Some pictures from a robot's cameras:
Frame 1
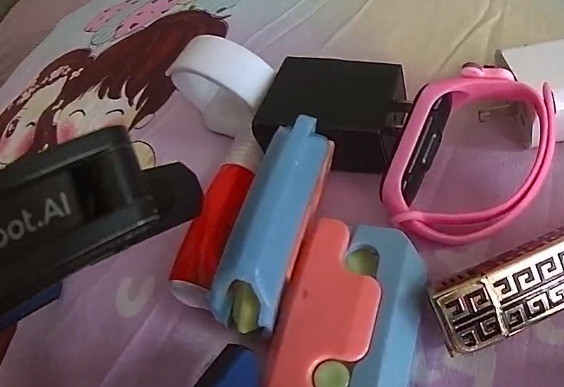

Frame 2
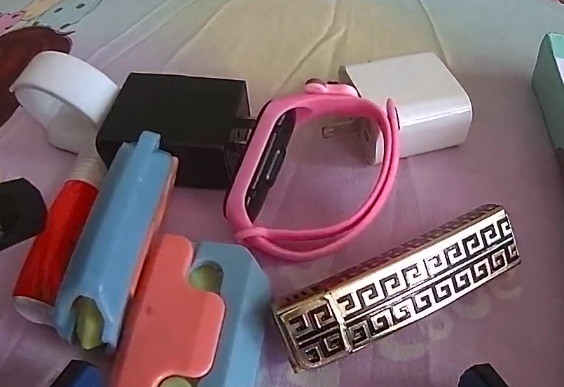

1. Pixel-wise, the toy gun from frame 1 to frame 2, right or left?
left
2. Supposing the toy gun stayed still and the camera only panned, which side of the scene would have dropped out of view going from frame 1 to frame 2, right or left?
left
